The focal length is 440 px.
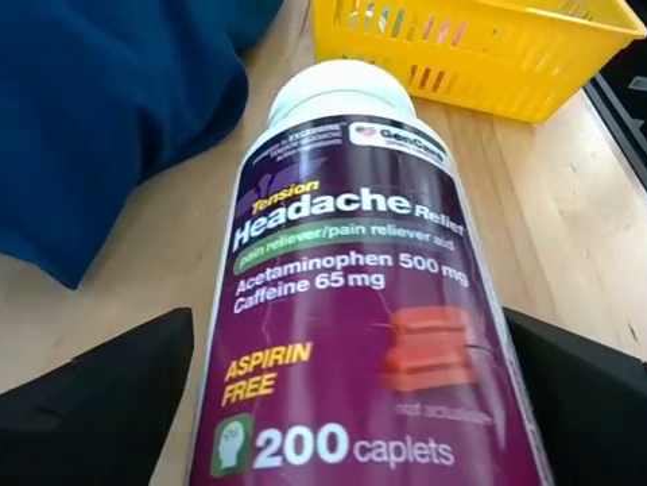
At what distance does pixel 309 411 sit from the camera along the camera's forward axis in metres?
0.06

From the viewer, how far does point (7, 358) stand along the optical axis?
11.5 cm

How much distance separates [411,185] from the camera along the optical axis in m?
0.09

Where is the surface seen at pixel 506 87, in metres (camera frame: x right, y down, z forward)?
(0.090, -0.077, 0.219)

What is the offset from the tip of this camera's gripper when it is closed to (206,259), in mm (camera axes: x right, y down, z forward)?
(-45, -14, 38)

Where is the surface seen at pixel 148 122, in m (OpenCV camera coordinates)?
(-0.056, -0.039, 0.137)

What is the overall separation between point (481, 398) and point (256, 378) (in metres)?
0.03

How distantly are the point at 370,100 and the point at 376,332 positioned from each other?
0.07 meters

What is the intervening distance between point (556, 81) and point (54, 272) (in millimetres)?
226

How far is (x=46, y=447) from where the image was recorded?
53 millimetres

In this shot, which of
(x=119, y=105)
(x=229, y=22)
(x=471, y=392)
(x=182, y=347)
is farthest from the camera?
(x=229, y=22)

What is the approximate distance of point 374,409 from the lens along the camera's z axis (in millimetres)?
60

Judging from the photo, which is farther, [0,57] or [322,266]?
[0,57]

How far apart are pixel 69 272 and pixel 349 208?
3.55 inches

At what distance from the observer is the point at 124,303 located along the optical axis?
0.13 m

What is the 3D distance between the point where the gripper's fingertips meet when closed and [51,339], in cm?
8.4

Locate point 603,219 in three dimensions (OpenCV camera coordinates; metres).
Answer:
(0.123, -0.010, 0.196)

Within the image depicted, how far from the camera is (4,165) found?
105 millimetres

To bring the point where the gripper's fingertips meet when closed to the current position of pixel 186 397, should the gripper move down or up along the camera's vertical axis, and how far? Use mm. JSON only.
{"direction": "down", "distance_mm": 22}

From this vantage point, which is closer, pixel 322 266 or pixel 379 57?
pixel 322 266

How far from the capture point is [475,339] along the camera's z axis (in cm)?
7.4

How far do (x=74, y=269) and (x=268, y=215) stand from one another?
0.07m

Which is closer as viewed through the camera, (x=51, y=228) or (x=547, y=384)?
(x=547, y=384)

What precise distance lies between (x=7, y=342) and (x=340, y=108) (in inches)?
4.39

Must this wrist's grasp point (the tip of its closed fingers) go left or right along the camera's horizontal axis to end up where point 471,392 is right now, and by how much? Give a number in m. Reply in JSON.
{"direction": "right", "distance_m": 0.017}

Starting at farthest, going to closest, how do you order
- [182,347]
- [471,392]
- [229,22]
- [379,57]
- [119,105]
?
[379,57] → [229,22] → [119,105] → [182,347] → [471,392]

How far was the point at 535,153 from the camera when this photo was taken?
222mm
